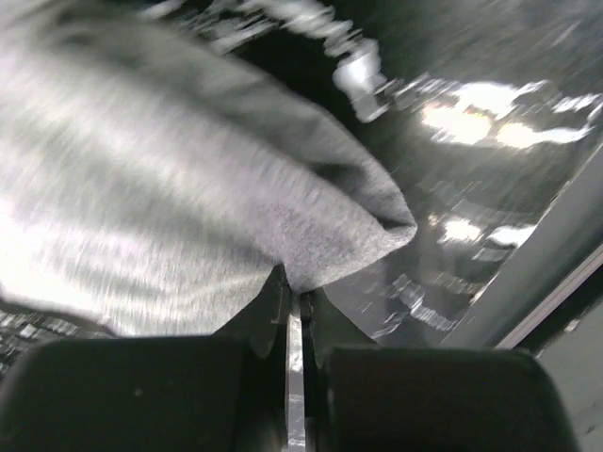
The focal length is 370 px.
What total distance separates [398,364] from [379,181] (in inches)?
3.81

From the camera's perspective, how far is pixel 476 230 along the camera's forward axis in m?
0.14

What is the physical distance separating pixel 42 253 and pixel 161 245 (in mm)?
77

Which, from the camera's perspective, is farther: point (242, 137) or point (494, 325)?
point (494, 325)

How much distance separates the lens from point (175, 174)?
142 millimetres

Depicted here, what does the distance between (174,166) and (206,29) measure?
0.162 feet

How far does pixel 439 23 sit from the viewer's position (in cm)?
10.2

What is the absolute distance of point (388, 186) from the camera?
130 mm

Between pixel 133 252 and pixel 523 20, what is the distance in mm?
178

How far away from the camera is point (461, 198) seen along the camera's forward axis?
0.14 metres

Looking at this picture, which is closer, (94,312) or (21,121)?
(21,121)

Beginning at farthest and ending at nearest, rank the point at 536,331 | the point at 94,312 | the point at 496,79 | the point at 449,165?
the point at 94,312
the point at 536,331
the point at 449,165
the point at 496,79

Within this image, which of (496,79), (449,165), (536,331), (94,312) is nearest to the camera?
(496,79)

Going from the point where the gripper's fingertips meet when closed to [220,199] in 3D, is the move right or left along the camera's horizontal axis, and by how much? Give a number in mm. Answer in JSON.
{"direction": "left", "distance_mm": 30}

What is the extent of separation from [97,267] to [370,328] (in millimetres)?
165

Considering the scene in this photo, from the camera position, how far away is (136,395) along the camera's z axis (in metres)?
0.03

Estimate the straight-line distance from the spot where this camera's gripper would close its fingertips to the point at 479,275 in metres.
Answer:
0.08

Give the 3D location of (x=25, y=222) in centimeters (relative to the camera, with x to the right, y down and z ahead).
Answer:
(-13.7, -0.3, 18.0)

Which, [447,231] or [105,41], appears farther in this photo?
[447,231]

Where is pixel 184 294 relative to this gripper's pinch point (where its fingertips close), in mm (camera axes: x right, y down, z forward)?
(-59, 14, 40)

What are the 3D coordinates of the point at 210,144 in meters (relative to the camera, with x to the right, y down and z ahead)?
(-0.032, -0.030, 0.129)

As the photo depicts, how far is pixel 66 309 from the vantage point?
0.24 m

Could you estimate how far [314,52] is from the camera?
112 millimetres

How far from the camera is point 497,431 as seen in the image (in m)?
0.03

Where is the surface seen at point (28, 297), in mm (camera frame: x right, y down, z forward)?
(-178, 44, 236)

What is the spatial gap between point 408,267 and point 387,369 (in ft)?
0.42

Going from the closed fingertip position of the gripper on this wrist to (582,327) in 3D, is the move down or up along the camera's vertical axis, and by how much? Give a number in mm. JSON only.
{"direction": "down", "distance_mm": 25}
